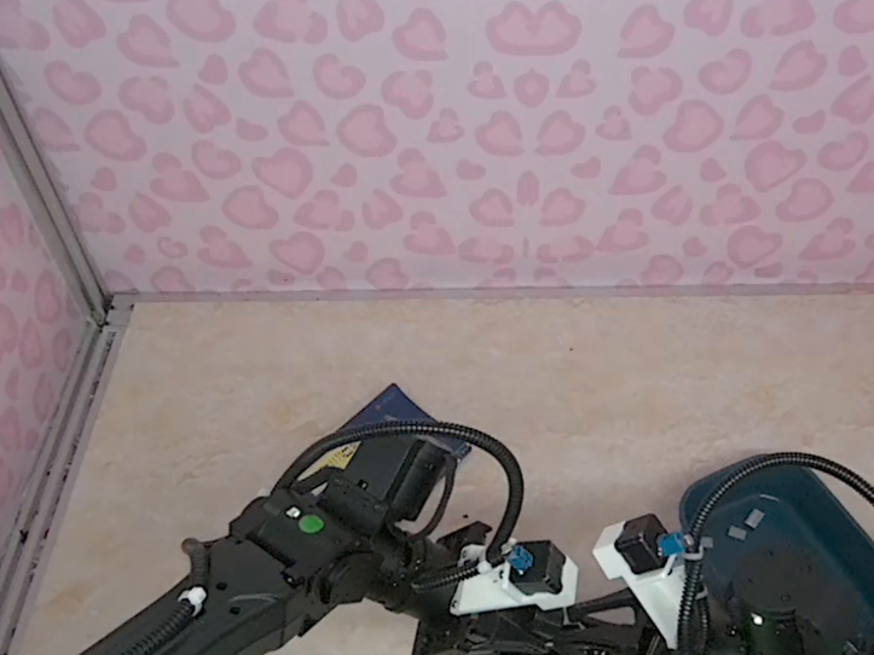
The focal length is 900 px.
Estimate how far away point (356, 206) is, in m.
1.16
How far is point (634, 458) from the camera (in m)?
1.07
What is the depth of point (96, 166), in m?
1.11
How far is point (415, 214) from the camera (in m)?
1.17
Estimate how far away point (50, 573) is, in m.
0.99
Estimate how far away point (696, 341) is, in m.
1.19
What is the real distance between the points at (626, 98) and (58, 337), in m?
0.79
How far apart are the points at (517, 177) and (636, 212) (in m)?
0.17
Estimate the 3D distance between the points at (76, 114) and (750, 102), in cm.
78.5
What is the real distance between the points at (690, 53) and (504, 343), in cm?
41.8
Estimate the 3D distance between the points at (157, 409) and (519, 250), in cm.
51.0
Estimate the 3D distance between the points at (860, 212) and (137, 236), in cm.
94.4
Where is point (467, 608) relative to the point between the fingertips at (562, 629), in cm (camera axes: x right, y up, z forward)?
-7.6, 3.5, -6.9
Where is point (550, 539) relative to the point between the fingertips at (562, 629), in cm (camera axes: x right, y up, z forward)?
-1.8, 9.2, -10.5
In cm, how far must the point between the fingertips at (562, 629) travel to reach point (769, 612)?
20.4
